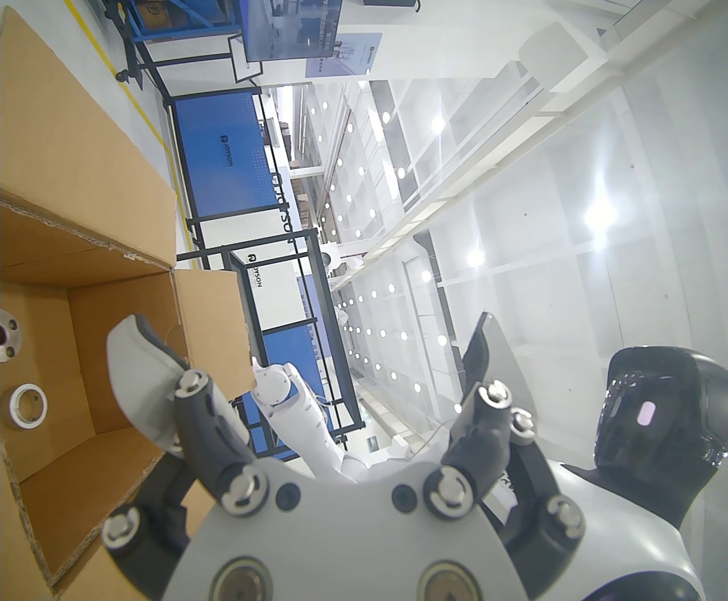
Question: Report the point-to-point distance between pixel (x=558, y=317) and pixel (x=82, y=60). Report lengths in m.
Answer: 5.46 m.

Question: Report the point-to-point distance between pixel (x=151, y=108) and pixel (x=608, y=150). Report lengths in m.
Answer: 4.88 m.

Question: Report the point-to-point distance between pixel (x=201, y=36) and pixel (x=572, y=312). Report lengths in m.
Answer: 5.29 m.

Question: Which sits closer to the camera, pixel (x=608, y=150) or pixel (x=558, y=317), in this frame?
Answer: Pixel (x=608, y=150).

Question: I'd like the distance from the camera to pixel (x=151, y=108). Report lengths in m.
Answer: 2.61 m.

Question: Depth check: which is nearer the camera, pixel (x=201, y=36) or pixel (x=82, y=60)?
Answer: Pixel (x=82, y=60).

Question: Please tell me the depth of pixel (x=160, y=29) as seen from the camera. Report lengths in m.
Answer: 2.19 m.

